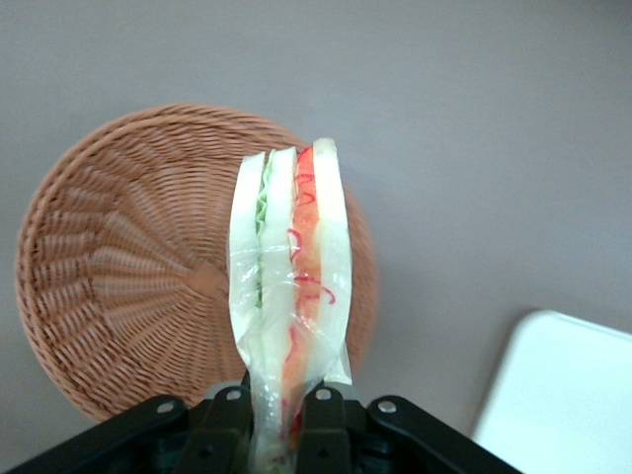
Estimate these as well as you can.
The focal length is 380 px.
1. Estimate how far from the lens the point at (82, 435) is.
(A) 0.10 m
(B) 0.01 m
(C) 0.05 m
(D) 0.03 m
(A) 0.10 m
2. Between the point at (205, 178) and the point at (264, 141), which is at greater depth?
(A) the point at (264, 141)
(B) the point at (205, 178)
(B) the point at (205, 178)
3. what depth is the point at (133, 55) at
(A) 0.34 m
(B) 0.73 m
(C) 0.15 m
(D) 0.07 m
(A) 0.34 m
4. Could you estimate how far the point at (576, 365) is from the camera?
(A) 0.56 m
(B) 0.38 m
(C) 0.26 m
(B) 0.38 m
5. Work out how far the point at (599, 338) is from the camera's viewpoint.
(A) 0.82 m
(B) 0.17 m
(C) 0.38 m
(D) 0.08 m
(C) 0.38 m
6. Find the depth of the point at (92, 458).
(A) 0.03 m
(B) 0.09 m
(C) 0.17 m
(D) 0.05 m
(B) 0.09 m
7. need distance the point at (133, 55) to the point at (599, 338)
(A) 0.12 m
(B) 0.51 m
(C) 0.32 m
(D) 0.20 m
(B) 0.51 m
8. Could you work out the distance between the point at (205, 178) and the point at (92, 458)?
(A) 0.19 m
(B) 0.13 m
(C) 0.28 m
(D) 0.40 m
(C) 0.28 m
